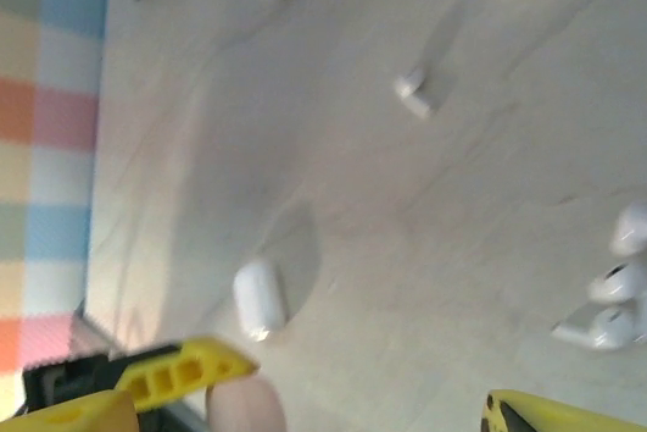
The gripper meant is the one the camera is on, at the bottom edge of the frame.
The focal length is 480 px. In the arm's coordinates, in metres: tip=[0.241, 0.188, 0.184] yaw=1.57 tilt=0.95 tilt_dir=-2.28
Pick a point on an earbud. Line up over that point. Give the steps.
Earbud: pixel (643, 223)
Where the gripper would land: (591, 336)
Gap right in the image ≈ 0.025 m
Gap up in the image ≈ 0.047 m
Image right, in the arm's axes = (cos(yaw), sin(yaw)) = (cos(1.57), sin(1.57)) = (0.001, 1.000)
Image up, in the arm's axes = (-sin(yaw), cos(yaw)) = (-1.000, 0.001)
Move = gap right · image right + gap up · image up = 0.025 · (0.001, 1.000) + 0.047 · (-1.000, 0.001) = (-0.047, 0.025) m
Goal = tip + move = (0.241, 0.188) + (-0.047, 0.025) = (0.194, 0.213) m
Distance to move = √((-0.047)² + 0.025²) = 0.053 m
Lined up to begin with (within 0.02 m)? 0.053 ≥ 0.02, so no
